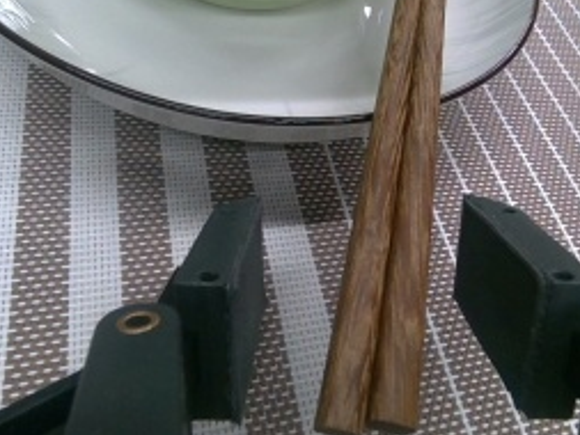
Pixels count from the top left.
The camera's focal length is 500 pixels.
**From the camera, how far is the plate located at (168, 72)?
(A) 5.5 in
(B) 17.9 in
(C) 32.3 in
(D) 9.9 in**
(A) 5.5 in

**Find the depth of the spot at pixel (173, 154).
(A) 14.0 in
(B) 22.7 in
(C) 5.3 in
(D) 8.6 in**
(C) 5.3 in

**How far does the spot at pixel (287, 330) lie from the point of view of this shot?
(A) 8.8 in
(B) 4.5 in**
(B) 4.5 in

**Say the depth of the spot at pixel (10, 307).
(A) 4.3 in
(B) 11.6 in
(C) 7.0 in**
(A) 4.3 in

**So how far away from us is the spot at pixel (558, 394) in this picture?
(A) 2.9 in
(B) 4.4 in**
(A) 2.9 in

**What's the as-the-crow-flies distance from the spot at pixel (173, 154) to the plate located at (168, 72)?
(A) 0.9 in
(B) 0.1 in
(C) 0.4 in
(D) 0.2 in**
(A) 0.9 in

